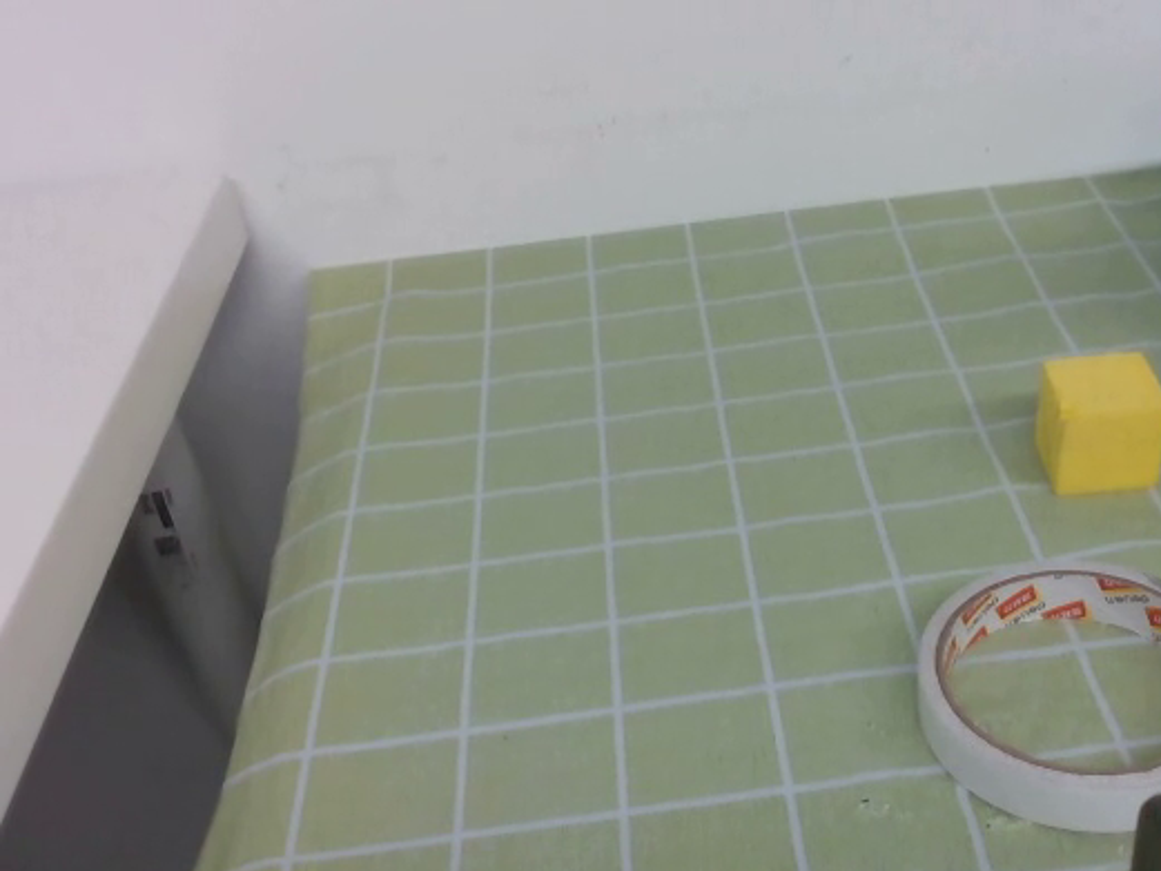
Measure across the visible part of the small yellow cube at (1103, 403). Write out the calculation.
True span ≈ 5.1 cm
Endpoints: (1103, 355), (1103, 491)
Span in pixels = 491 - 355 = 136 px
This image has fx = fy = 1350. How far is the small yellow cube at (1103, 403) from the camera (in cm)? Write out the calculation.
Depth = focal length · true span / span in pixels = 1350 · 5.1 / 136 = 50.6 cm
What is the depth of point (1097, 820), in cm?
38.8
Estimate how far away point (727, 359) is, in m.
0.612
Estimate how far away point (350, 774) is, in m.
0.436
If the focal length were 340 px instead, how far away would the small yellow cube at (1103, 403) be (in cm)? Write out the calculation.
Depth = focal length · true span / span in pixels = 340 · 5.1 / 136 = 12.7 cm
